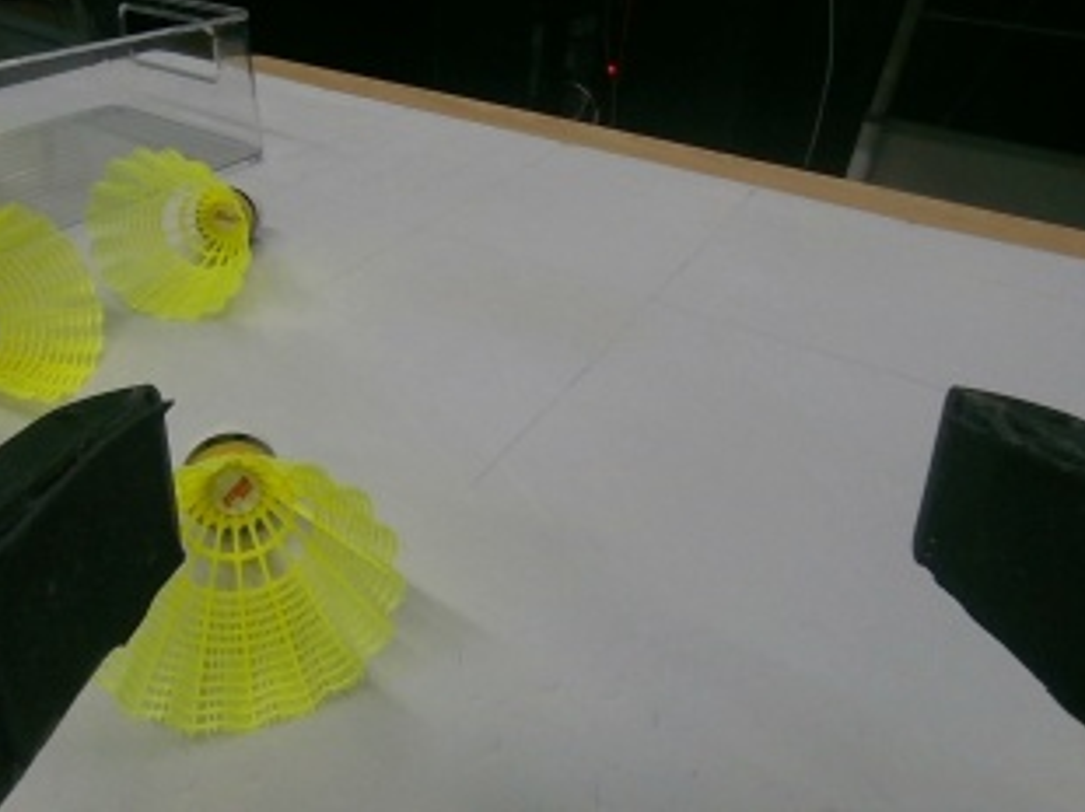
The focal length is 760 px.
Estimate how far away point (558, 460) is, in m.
0.24
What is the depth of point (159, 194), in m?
0.29
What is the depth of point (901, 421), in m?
0.26
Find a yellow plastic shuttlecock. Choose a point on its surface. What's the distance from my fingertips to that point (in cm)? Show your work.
Where the fingertips would meet: pixel (542, 436), depth ≈ 11.2 cm
Yellow plastic shuttlecock: pixel (264, 628), depth ≈ 17.8 cm
Ahead = object depth - fingertip depth = 17.8 - 11.2 = 6.6 cm
Right of the fingertips ≈ -6.0 cm
Down from the fingertips ≈ 4.9 cm
Straight-line distance = sqrt(ahead^2 + right^2 + down^2) = sqrt(6.6^2 + (-6.0)^2 + 4.9^2) = 10.2 cm
